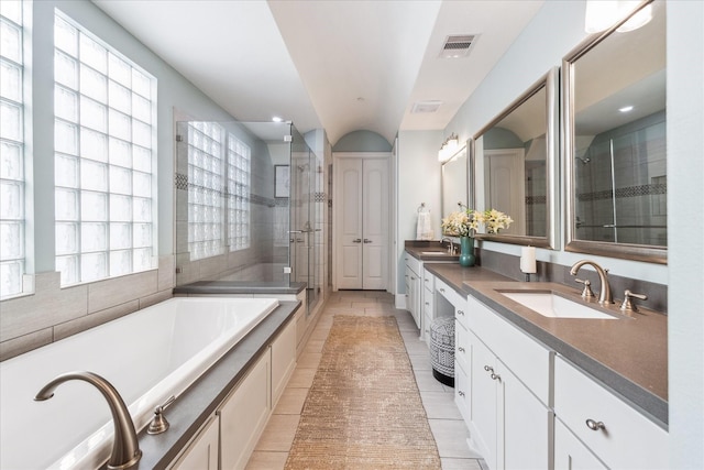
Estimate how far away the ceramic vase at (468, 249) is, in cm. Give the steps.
Opposite edges: (467, 236), (467, 267)
True size ≈ 27.3 cm
Size in pixels = 267 - 236 = 31 px
Focal length ≈ 300 px
Depth = focal length · true size / size in pixels = 300 · 27.3 / 31 = 264.2 cm
